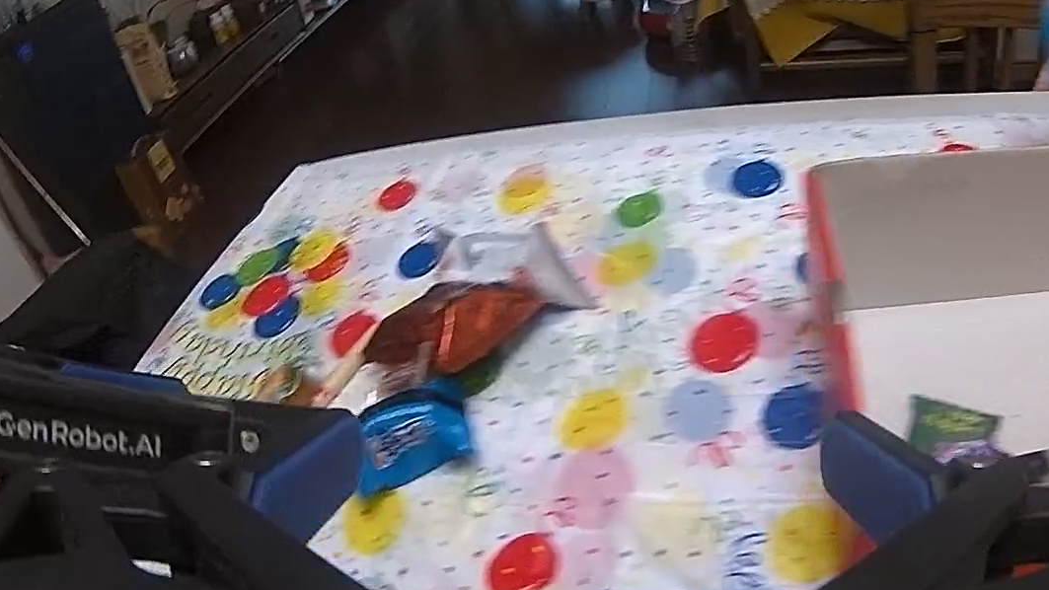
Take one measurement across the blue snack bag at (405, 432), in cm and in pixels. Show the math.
Physical size ≈ 4.9 cm
Edge pixels: (392, 396), (421, 476)
Apparent size = √((421 - 392)² + (476 - 396)²) = 85 px
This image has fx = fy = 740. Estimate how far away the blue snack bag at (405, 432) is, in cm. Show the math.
Depth = focal length × physical size / apparent size = 740 × 4.9 / 85 = 42.7 cm
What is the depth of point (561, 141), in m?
0.69
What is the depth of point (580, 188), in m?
0.62
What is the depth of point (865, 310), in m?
0.44
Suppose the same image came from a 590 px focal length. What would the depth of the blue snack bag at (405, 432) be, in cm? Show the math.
Depth = focal length × physical size / apparent size = 590 × 4.9 / 85 = 34.0 cm
